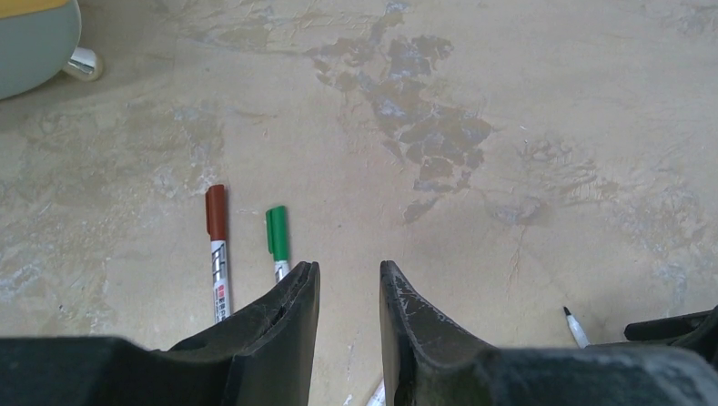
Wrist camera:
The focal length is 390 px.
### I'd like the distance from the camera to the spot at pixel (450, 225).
The spot at pixel (450, 225) sits about 12.5 inches away.

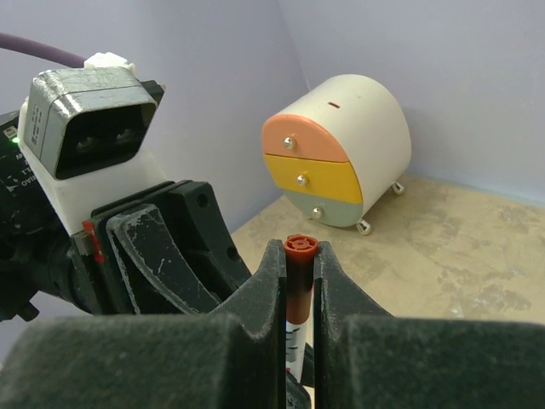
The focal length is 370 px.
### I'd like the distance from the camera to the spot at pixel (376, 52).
The spot at pixel (376, 52) sits about 27.2 inches away.

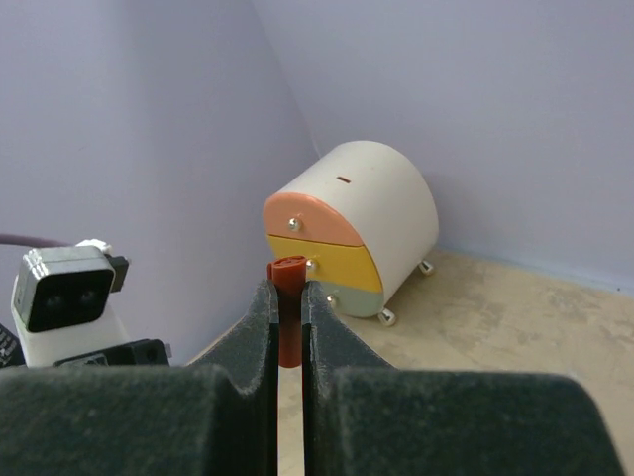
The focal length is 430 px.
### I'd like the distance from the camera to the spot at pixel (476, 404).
The spot at pixel (476, 404) sits about 1.3 inches away.

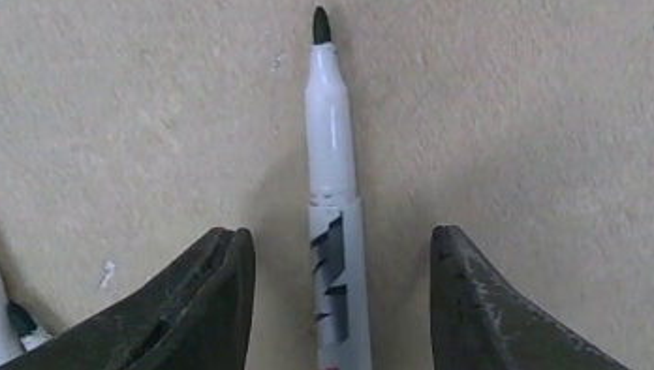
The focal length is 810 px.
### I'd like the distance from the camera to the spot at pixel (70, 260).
The spot at pixel (70, 260) sits about 6.5 inches away.

